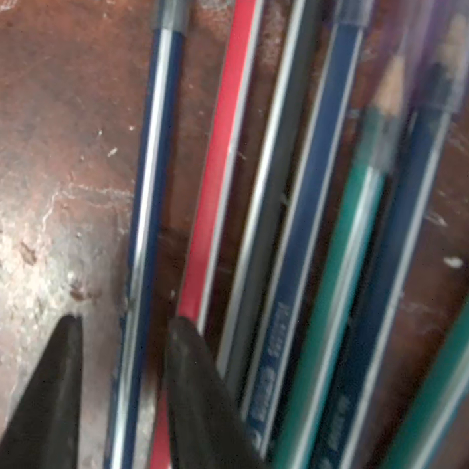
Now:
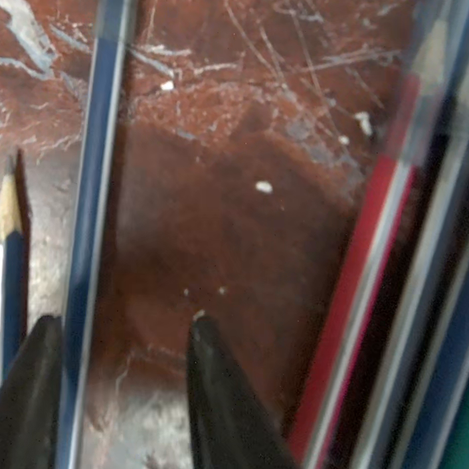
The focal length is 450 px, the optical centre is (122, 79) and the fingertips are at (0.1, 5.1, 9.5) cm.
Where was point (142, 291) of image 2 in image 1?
[62, 136]
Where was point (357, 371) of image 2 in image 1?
[245, 184]
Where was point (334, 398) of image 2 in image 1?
[222, 210]
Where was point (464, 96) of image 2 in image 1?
out of view
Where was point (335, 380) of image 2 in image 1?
[220, 187]
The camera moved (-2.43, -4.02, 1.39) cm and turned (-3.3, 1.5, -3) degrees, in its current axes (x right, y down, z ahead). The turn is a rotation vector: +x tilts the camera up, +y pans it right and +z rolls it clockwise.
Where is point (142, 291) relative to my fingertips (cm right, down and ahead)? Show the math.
In image 1: (62, 136)
Lens distortion: small
Corrected for the turn = (62, 136) rotated by (3.3, -1.5, 3) degrees = (48, 106)
Shift in y = 106 - 291 = -185 px
Pixels from centre = 106 - 79 = 27 px
Depth = (focal length × move down - pixels from centre × move ahead) / shift = (450 × (-4.02) - 27 × 1.39) / (-185) = (-1809 - 37.53) / (-185) = -1846.53 / (-185) = 10.0 cm
Right of the camera ≈ 0.4 cm
Down from the camera ≈ 4.4 cm
Offset = (right, down, depth) - fingertips = (0.4, 4.4, 10.0) - (0.1, 5.1, 9.5) = (0.3, -0.7, 0.5) cm
Would closing now pinch that exact spot? maybe
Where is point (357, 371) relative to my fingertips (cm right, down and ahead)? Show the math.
In image 1: (245, 184)
Lens distortion: small
Corrected for the turn = (245, 184) rotated by (3.3, -1.5, 3) degrees = (226, 162)
Shift in y = 162 - 371 = -209 px
Pixels from centre = 162 - 79 = 83 px
Depth = (focal length × move down - pixels from centre × move ahead) / shift = (450 × (-4.02) - 83 × 1.39) / (-209) = (-1809 - 115.37) / (-209) = -1924.37 / (-209) = 9.2 cm
Right of the camera ≈ 4.8 cm
Down from the camera ≈ 5.6 cm
Offset = (right, down, depth) - fingertips = (4.8, 5.6, 9.2) - (0.1, 5.1, 9.5) = (4.7, 0.5, -0.3) cm
Would closing now pinch that exact spot? maybe
